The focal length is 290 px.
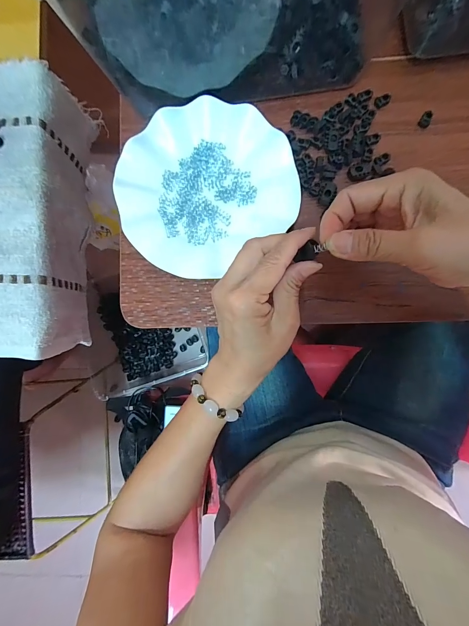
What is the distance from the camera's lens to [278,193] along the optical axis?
0.978 ft

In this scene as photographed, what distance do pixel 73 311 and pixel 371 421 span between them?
482 mm

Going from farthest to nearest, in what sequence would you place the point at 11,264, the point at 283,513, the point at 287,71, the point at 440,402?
the point at 440,402
the point at 11,264
the point at 287,71
the point at 283,513

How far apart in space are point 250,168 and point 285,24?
143 millimetres

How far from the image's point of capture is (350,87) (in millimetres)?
304

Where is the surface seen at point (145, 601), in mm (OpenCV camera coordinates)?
(-72, 234, 232)

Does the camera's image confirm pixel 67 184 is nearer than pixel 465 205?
No

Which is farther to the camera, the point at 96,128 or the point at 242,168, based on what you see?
the point at 96,128

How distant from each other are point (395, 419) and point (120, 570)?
379mm

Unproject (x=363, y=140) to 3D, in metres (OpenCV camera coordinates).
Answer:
(0.137, -0.183, 0.303)

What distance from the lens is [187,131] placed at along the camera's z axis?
30.9 centimetres

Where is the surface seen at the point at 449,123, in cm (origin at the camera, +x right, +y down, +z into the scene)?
(23.0, -20.2, 30.6)

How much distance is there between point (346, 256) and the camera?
208 millimetres

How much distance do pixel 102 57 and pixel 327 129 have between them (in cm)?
22.3

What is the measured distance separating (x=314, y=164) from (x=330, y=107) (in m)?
0.065

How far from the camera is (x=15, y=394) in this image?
1.528ft

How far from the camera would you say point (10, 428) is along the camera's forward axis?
46.9 centimetres

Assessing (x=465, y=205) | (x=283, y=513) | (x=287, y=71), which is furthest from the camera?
(x=287, y=71)

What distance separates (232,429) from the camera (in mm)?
417

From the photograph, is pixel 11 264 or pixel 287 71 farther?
pixel 11 264

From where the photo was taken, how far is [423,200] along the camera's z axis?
0.183 meters

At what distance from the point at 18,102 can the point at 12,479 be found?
0.567 meters

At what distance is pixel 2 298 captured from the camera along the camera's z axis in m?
0.348
